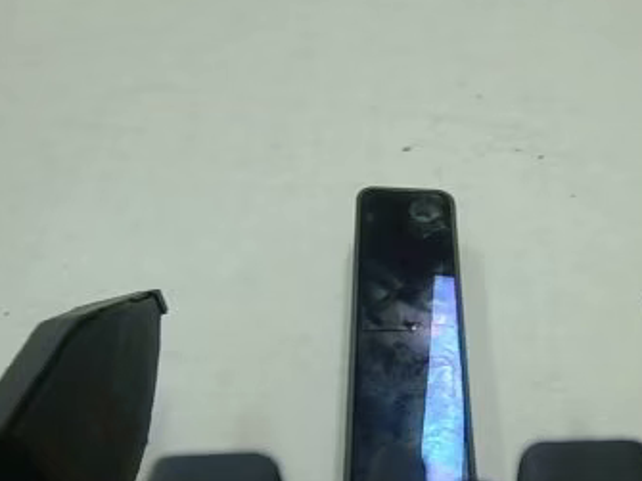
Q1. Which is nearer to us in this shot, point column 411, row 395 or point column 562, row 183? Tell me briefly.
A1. Point column 411, row 395 is closest.

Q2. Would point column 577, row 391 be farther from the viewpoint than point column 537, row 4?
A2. no

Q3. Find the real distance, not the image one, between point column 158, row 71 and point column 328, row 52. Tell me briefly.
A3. I get 62mm.

